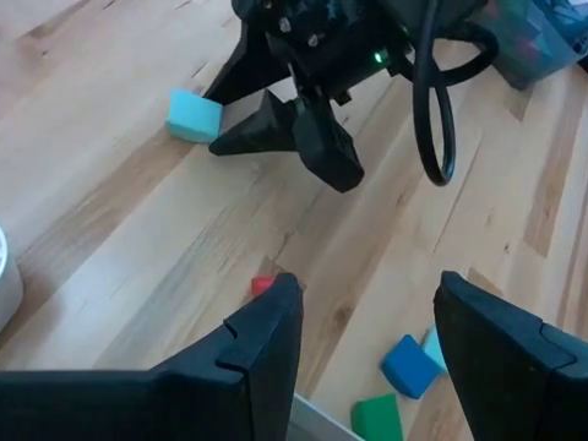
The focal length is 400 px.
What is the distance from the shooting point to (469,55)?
0.48m

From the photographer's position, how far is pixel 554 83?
53.4 cm

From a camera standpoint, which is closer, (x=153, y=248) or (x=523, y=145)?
(x=153, y=248)

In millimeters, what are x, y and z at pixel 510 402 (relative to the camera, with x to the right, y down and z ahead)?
(37, 32, 65)

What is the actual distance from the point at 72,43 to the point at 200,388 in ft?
1.08

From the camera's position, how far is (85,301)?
25.3cm

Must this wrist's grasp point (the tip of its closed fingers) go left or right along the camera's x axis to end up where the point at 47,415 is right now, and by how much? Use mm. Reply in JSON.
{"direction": "left", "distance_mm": 43}

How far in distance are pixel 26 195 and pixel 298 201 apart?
0.596 ft

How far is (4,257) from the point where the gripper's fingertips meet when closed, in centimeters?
15.7

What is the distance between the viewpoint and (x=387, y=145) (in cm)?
38.1

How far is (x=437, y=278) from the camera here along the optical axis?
0.35 metres

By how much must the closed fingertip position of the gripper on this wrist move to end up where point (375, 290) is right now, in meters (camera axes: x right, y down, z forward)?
(0.048, 0.038, 0.219)

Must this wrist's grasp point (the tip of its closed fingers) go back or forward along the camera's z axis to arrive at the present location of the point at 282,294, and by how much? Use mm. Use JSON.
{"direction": "back", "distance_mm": 18}

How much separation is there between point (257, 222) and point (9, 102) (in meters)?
0.18

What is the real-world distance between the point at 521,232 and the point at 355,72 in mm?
288

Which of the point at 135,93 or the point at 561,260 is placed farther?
the point at 561,260

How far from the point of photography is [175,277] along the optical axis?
10.84 inches

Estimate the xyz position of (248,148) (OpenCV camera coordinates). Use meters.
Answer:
(-0.033, -0.052, 0.294)

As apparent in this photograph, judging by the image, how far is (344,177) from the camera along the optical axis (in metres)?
0.24

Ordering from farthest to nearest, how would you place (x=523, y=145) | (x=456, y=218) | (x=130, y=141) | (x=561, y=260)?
(x=523, y=145) > (x=561, y=260) > (x=456, y=218) > (x=130, y=141)

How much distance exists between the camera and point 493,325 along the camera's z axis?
7.0cm

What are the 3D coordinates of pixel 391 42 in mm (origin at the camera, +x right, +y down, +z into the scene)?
(59, -107, 235)

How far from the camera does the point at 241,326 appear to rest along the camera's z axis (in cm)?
7.4

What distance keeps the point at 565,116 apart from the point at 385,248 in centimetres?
38.3

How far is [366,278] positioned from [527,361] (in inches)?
10.65

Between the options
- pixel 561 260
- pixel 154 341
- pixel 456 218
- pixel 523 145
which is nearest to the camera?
pixel 154 341
